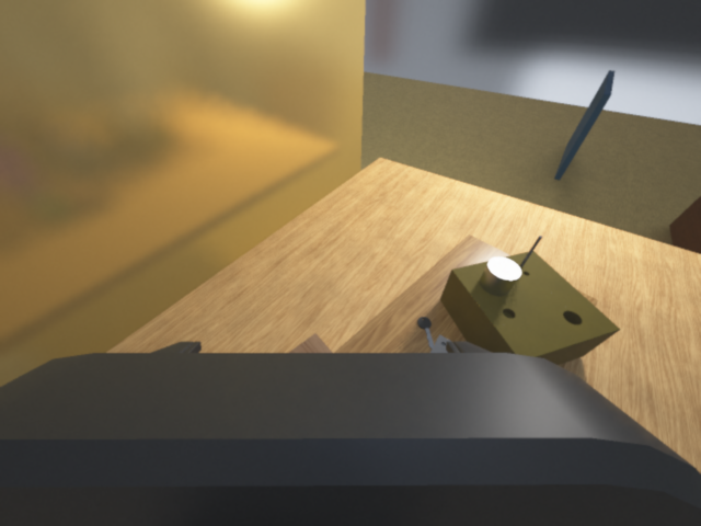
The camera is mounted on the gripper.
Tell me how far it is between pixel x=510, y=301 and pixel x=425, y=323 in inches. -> 5 inches
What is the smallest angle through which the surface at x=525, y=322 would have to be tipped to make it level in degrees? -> 0°
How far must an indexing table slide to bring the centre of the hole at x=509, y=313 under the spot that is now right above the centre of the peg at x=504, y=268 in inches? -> 2 inches
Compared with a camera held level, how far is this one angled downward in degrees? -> 46°
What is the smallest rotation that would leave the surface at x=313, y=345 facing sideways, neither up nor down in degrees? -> 90°
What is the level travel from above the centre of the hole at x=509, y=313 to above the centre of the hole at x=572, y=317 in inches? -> 3 inches
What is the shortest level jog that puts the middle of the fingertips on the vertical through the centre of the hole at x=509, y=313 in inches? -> 10 inches
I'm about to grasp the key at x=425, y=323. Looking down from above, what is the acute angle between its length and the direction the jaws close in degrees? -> 86°
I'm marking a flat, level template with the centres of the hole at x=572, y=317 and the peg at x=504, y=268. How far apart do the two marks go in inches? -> 4 inches
